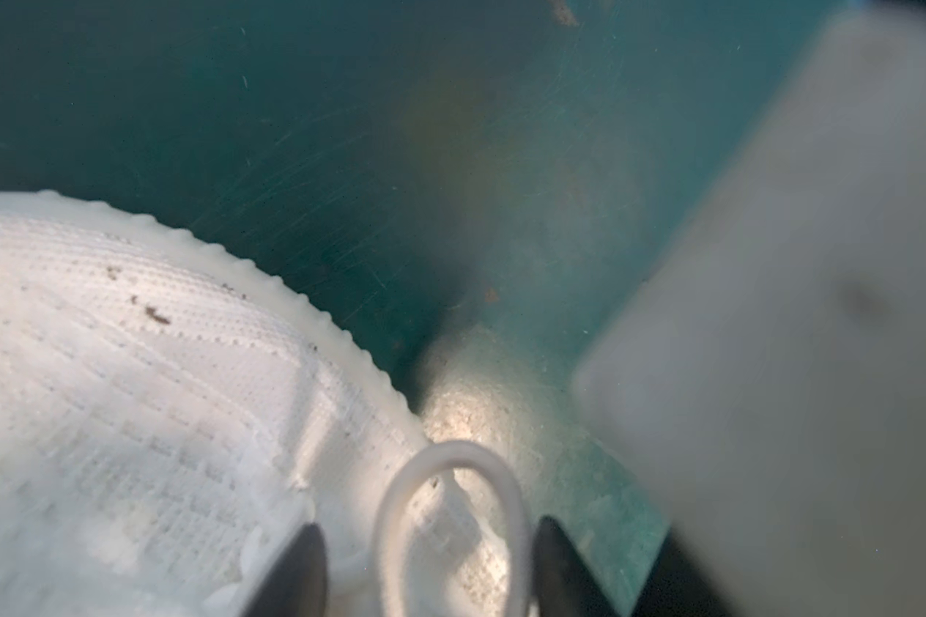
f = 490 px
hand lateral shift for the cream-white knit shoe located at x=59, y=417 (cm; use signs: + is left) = 7
